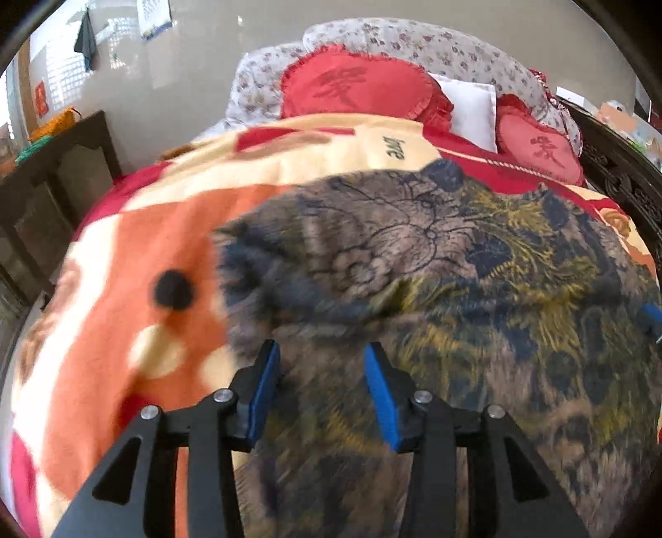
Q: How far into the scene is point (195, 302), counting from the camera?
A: I'd estimate 14.0cm.
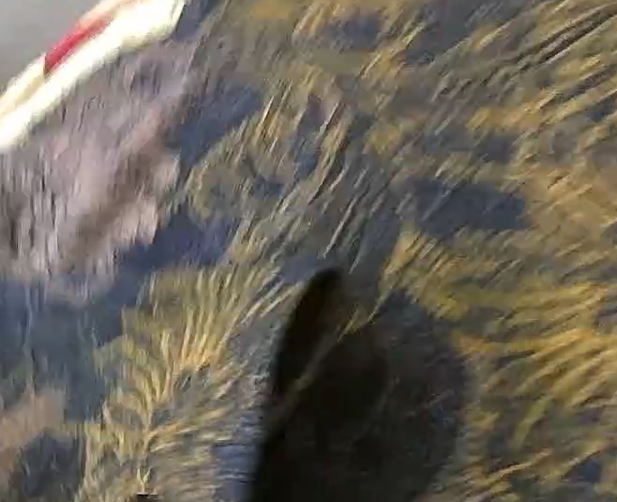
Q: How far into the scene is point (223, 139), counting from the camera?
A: I'd estimate 15.8cm.
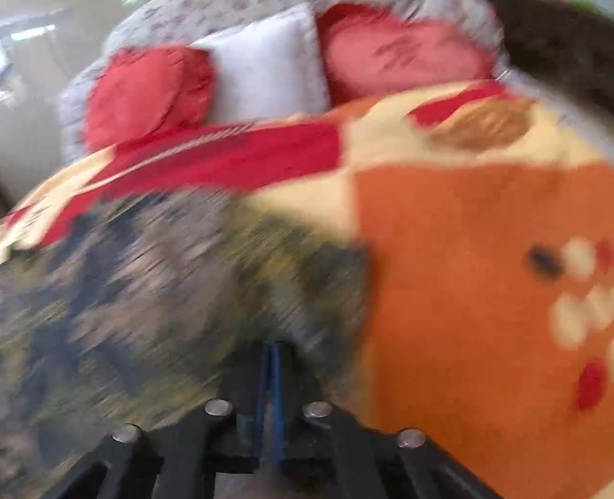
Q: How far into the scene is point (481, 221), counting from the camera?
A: I'd estimate 14.6cm.
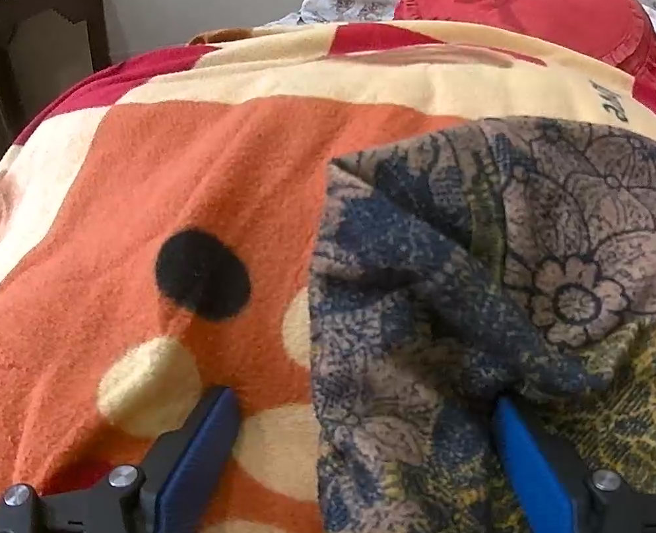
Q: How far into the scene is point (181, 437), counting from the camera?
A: I'd estimate 8.2cm.
